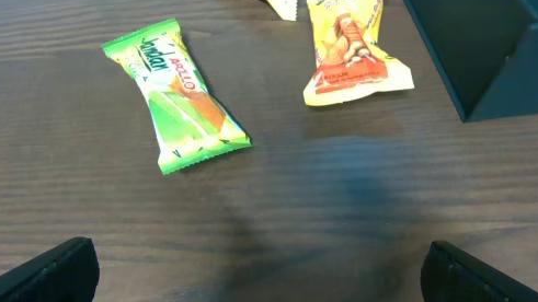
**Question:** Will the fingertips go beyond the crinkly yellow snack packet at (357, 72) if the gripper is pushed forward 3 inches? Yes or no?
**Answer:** no

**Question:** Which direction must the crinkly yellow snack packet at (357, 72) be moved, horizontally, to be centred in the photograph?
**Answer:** left

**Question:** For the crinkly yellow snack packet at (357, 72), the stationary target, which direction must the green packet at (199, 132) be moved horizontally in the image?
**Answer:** right

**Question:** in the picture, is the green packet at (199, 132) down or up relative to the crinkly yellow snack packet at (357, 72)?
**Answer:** down

